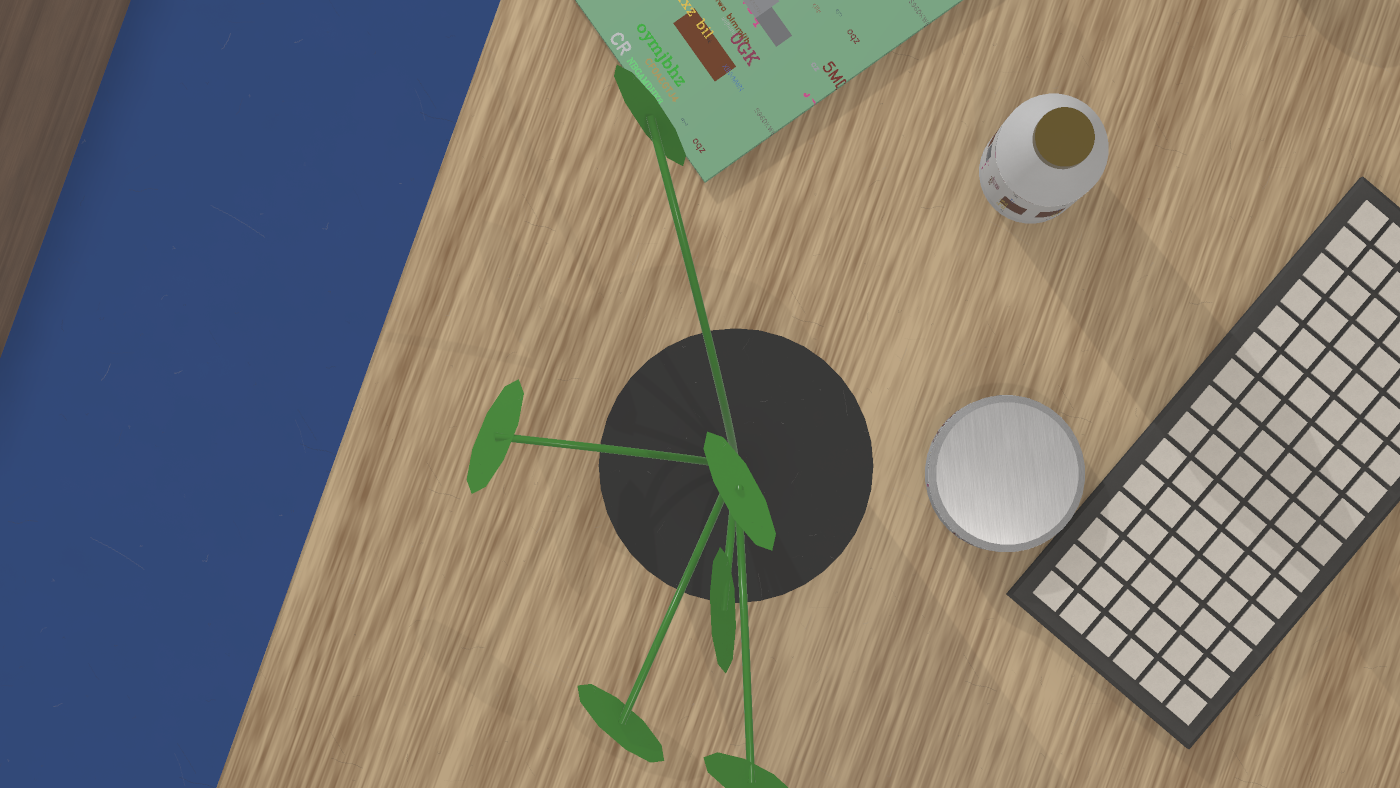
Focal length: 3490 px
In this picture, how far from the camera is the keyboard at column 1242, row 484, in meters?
about 1.90 m

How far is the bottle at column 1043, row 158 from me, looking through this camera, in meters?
about 1.75 m

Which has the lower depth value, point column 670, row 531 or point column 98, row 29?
point column 670, row 531

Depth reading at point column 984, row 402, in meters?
about 1.89 m

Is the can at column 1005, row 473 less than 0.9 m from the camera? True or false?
false

